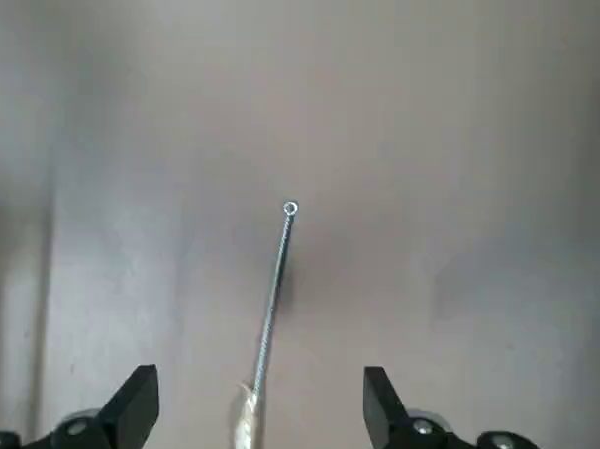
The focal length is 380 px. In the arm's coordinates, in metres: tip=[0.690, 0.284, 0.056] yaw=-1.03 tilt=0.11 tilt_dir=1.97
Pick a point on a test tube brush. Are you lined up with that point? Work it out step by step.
Test tube brush: pixel (273, 287)
Where the gripper would land: (278, 333)
Error right in the image ≈ -0.003 m
Error up in the image ≈ 0.025 m
Image right, in the arm's axes = (cos(yaw), sin(yaw)) = (cos(-1.03), sin(-1.03)) = (0.515, -0.857)
Image up, in the arm's axes = (-sin(yaw), cos(yaw)) = (0.857, 0.515)
Move = error right × image right + error up × image up = -0.003 × (0.515, -0.857) + 0.025 × (0.857, 0.515) = (0.020, 0.015) m
New position = tip + move = (0.690, 0.284) + (0.020, 0.015) = (0.710, 0.299) m
Length of the move = √(0.020² + 0.015²) = 0.025 m
Lined up (within 0.02 m)? 0.025 ≥ 0.02, so no
